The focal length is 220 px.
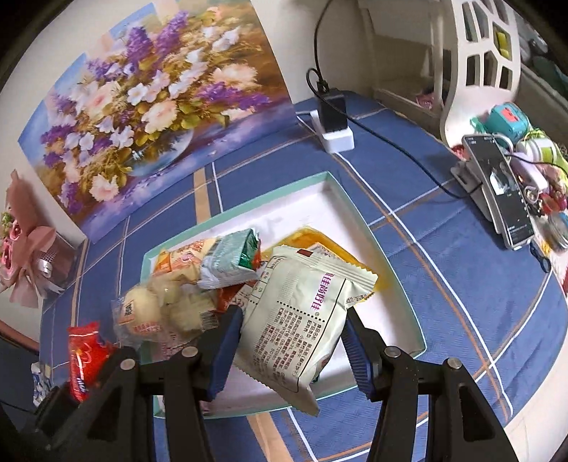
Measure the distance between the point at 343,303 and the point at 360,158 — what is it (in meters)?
0.29

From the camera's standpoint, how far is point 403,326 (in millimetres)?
171

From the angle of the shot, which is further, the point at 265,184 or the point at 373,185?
the point at 265,184

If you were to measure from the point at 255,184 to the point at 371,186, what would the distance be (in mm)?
178

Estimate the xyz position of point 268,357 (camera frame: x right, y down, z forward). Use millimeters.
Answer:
(-8, 58, 90)

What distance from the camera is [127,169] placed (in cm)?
36.8

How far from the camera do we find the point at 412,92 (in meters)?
0.46

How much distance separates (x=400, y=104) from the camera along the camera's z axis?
40.6cm

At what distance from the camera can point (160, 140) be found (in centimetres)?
36.2

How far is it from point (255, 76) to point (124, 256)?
43.2cm

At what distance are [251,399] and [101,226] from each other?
20.72 inches

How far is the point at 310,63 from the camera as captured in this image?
0.42 metres

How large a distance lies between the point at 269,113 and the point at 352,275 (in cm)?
39.8

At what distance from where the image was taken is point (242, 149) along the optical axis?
424 millimetres

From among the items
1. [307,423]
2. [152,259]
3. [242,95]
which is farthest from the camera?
[242,95]

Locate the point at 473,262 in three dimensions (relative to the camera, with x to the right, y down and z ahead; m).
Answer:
(0.221, 0.030, 0.184)

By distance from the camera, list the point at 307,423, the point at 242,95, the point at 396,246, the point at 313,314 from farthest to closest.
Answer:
the point at 242,95 > the point at 396,246 > the point at 307,423 > the point at 313,314

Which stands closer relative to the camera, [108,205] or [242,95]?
[242,95]

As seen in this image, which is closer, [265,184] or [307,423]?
[307,423]

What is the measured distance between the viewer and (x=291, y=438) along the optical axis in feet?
0.46

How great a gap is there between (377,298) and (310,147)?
0.28 meters

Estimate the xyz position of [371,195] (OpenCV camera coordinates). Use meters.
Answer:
(0.116, -0.049, 0.275)

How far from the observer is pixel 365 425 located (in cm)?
13.0
